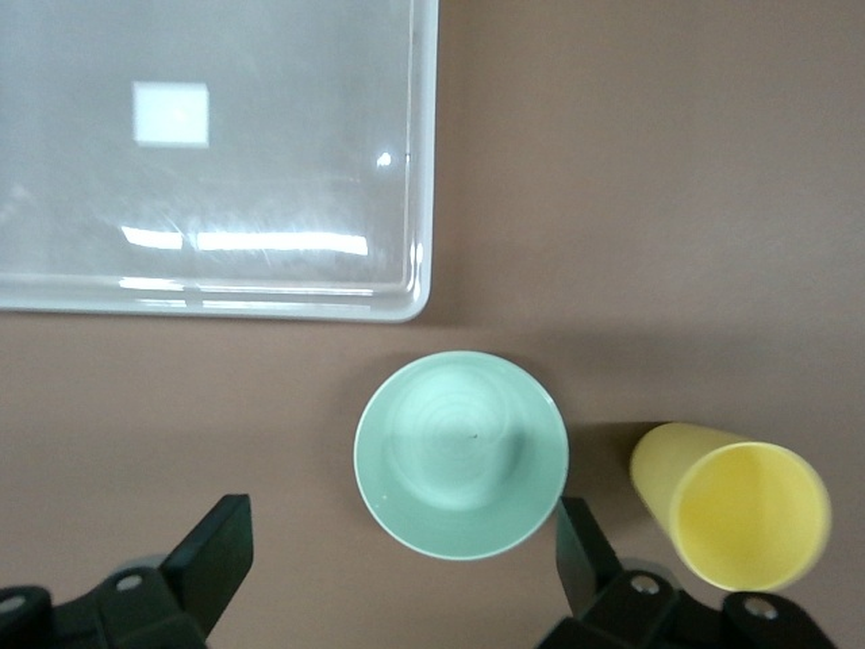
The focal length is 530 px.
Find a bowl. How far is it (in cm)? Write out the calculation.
Location: (460, 453)
Edges: (353, 456), (568, 456)
Span in the image = 568 − 353 = 215 px
Physical span ≈ 12.1 cm
Distance from the camera = focal length × physical span / span in the image = 530 × 12.1 / 215 = 29.8 cm
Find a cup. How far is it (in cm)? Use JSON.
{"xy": [730, 503], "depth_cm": 30.3}
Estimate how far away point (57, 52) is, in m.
0.319
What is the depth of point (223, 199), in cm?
32.4
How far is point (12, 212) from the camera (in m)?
0.324
